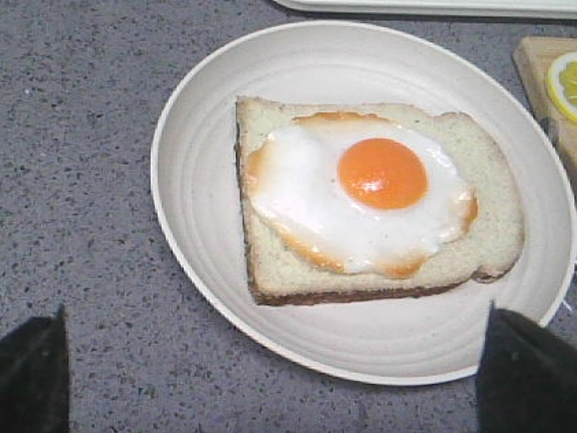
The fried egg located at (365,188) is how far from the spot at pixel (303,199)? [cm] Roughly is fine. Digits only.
3
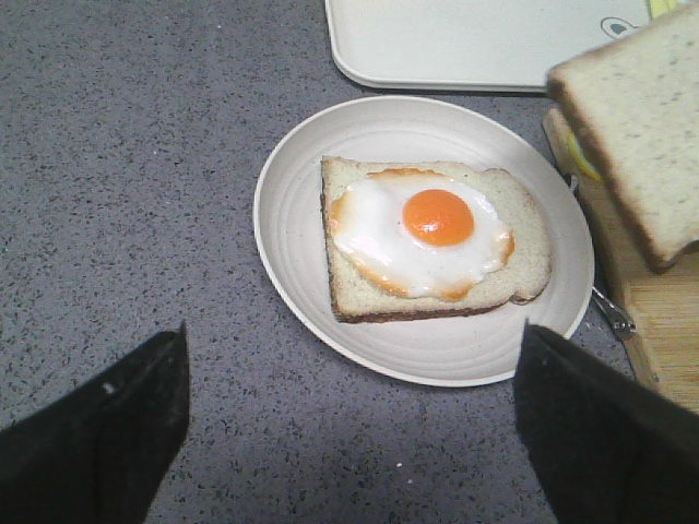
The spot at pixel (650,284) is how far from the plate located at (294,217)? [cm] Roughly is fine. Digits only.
22
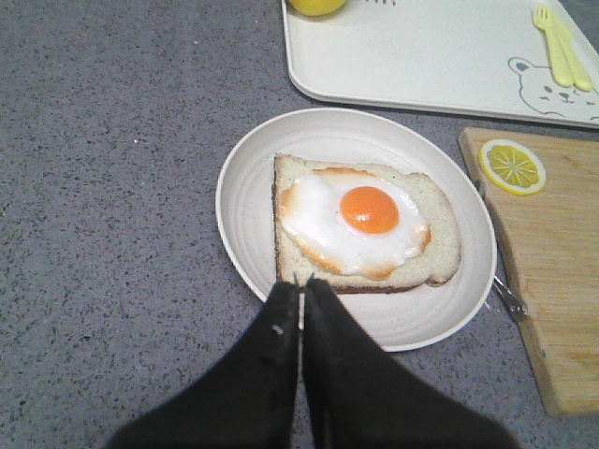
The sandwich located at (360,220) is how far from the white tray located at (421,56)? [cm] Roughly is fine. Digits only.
26
